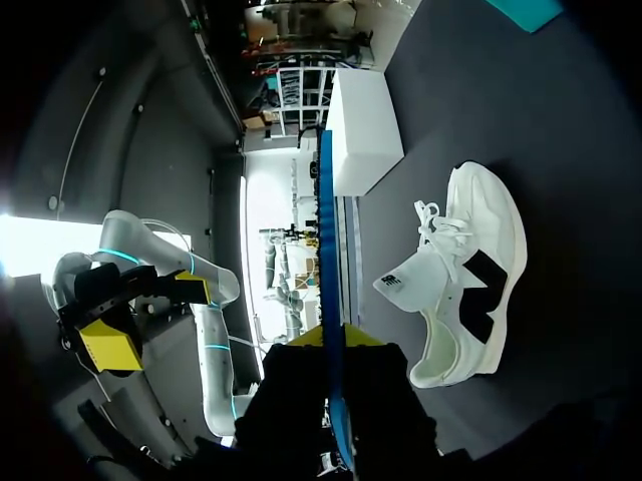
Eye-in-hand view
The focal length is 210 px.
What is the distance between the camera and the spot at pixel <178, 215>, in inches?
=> approximately 119.5 inches
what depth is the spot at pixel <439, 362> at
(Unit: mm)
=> approximately 218 millimeters
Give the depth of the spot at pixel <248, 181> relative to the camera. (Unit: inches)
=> approximately 178.9 inches
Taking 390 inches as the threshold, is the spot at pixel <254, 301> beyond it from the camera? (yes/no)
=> no
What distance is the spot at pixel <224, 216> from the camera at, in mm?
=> approximately 4427 millimeters
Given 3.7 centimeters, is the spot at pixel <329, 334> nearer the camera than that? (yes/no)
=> no
